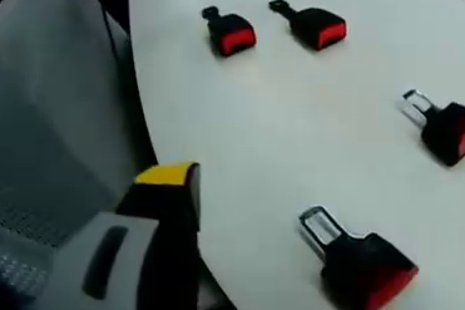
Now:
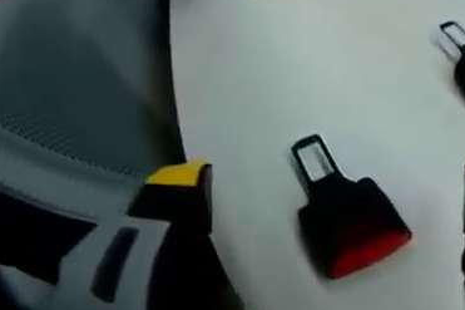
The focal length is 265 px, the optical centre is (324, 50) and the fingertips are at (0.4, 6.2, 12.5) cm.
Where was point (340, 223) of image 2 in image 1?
[363, 273]
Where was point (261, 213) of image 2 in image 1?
[284, 278]
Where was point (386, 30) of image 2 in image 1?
[355, 103]
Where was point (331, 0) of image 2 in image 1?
[298, 76]
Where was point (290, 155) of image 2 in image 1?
[298, 225]
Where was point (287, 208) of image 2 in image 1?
[309, 272]
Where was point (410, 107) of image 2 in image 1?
[389, 170]
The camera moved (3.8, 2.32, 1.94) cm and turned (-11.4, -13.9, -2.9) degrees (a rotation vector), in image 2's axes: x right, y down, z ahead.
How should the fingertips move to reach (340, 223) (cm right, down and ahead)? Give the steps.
Match in image 1: (363, 273)
Lens distortion: large, but it has little effect on this depth
With the camera's turn undone = (363, 273) rotated by (11.4, 13.9, 2.9) degrees = (413, 207)
Disparity in x = 413 − 340 = 73 px
Pixels from centre = 413 − 324 = 89 px
Depth = (focal length × move right − pixels from centre × move ahead) ÷ disparity = (265 × 3.8 − 89 × 1.94) ÷ 73 = (1007 − 172.66) ÷ 73 = 834.34 ÷ 73 = 11.4 cm
Right of the camera ≈ 0.8 cm
Down from the camera ≈ 8.7 cm
From the fingertips = (right, down, depth) − fingertips = (0.8, 8.7, 11.4) − (0.4, 6.2, 12.5) = (0.4, 2.5, -1.1) cm
Between the fingers? no
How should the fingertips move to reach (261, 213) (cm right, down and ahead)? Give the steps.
Match in image 1: (284, 278)
Lens distortion: too large to triangulate
Depth by eye ≈ 13.9 cm
Right of the camera ≈ -4.0 cm
Down from the camera ≈ 10.2 cm
From the fingertips = (right, down, depth) − fingertips = (-4.0, 10.2, 13.9) − (0.4, 6.2, 12.5) = (-4.4, 4.0, 1.4) cm
Between the fingers? no
